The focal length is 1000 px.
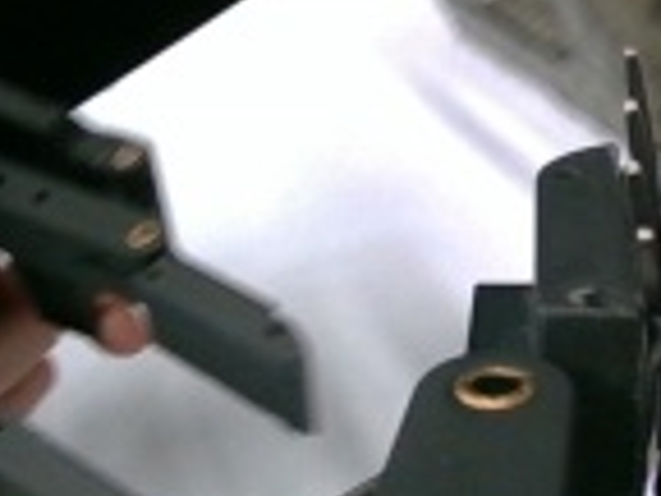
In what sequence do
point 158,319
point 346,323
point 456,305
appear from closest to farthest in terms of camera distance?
1. point 158,319
2. point 456,305
3. point 346,323

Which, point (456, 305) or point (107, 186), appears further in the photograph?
point (456, 305)

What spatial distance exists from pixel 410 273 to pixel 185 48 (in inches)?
9.77

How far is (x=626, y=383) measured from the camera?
0.238 feet

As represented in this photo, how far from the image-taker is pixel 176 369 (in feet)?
1.140

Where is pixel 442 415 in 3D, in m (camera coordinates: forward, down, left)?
(0.066, 0.011, -0.008)

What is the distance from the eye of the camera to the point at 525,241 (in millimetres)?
300

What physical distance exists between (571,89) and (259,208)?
5.20 inches

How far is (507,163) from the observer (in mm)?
329

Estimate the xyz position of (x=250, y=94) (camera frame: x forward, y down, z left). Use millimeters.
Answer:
(453, -69, 34)

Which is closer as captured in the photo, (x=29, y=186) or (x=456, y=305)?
(x=29, y=186)

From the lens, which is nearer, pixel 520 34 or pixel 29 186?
pixel 29 186

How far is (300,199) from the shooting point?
1.244 ft

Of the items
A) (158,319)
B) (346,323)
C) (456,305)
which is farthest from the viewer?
(346,323)

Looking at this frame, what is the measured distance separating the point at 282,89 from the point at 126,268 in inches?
9.38

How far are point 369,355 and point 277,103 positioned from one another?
165mm

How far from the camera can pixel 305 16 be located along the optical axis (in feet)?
1.571

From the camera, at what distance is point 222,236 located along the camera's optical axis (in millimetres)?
388

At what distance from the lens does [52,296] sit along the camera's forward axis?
0.832 feet

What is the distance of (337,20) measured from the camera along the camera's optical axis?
461 mm

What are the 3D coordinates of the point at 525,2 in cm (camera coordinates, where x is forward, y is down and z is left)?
(29.7, -7.5, -5.9)

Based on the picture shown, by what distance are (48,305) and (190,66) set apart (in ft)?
0.863
